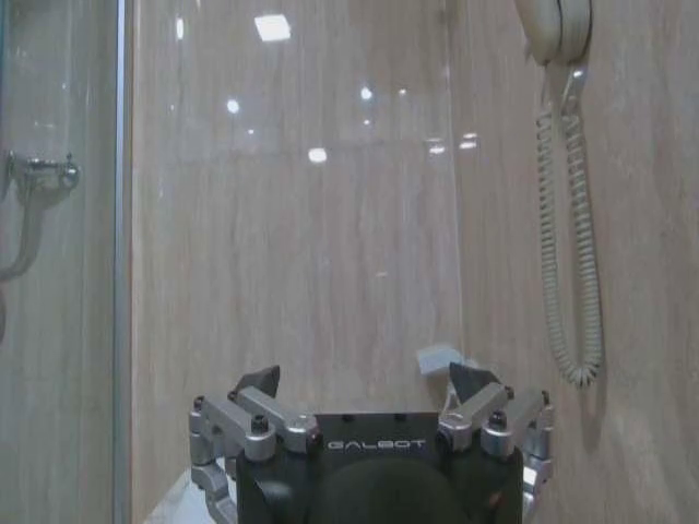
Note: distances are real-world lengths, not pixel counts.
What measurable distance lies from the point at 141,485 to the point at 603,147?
135.0 centimetres

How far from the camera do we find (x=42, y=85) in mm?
1007

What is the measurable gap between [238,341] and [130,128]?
0.638 m

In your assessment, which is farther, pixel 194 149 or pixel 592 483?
pixel 194 149

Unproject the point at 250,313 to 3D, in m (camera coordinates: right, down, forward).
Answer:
(-0.331, 0.113, 1.144)

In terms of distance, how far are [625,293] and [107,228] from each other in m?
1.299

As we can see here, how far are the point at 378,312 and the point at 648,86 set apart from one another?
0.841m

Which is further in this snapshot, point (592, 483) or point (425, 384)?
point (425, 384)

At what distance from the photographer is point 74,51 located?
3.821 ft

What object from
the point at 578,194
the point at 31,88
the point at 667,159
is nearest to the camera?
the point at 667,159

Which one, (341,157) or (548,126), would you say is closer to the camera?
(548,126)

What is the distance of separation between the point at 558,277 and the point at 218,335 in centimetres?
99.8

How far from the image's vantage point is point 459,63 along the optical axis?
1.016m

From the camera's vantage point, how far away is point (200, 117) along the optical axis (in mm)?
1160

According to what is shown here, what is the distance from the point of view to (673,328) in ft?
1.061

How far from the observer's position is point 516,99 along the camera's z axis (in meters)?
0.652

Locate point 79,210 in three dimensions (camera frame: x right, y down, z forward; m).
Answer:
(-0.819, -0.127, 1.049)

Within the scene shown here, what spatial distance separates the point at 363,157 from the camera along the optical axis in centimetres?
113.8

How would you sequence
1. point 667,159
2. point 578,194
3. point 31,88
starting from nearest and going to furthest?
point 667,159 < point 578,194 < point 31,88

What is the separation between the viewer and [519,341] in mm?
666

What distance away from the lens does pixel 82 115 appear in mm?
1087

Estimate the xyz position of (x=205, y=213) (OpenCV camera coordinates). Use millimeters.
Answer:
(-483, -132, 1160)

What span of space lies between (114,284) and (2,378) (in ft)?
1.051
